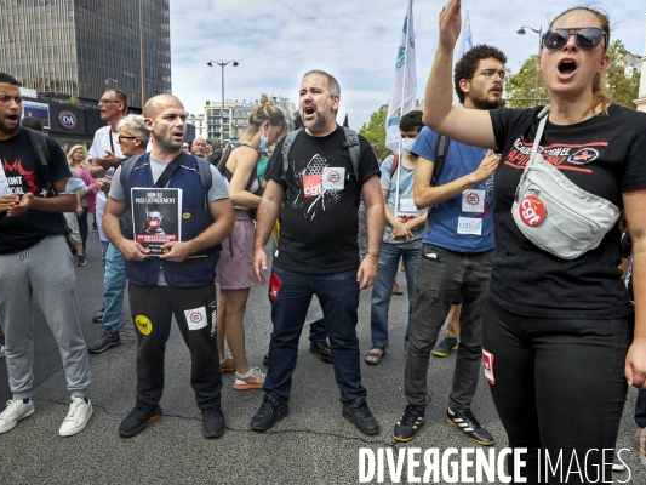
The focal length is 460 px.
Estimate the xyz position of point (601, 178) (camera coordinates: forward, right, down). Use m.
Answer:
(1.49, 0.89, -0.20)

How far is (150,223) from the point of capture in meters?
2.73

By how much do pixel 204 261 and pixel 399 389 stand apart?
5.88 ft

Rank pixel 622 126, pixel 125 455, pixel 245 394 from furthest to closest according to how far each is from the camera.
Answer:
pixel 245 394 > pixel 125 455 > pixel 622 126

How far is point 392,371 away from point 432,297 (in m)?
1.28

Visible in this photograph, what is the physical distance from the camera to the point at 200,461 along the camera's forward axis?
2573 mm

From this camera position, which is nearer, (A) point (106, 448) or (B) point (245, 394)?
(A) point (106, 448)

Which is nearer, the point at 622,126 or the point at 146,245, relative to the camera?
the point at 622,126

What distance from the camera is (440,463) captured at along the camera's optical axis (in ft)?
8.61

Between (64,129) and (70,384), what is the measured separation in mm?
31592

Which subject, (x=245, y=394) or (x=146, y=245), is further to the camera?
(x=245, y=394)

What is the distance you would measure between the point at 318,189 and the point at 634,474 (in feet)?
7.65

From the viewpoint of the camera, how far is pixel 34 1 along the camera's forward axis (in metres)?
77.6

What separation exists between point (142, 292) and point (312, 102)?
1557 mm

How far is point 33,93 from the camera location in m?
30.8

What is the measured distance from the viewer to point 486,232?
2834 mm

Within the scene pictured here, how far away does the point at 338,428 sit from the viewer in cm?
294

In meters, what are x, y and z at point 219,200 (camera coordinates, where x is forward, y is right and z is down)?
(2.87, -0.65, -0.26)

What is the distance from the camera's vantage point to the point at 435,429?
2945mm

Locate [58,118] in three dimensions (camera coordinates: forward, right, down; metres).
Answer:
(28.73, -16.81, -7.90)

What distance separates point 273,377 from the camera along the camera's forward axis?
118 inches

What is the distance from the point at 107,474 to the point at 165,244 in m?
1.29

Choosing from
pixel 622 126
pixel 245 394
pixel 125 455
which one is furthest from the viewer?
pixel 245 394
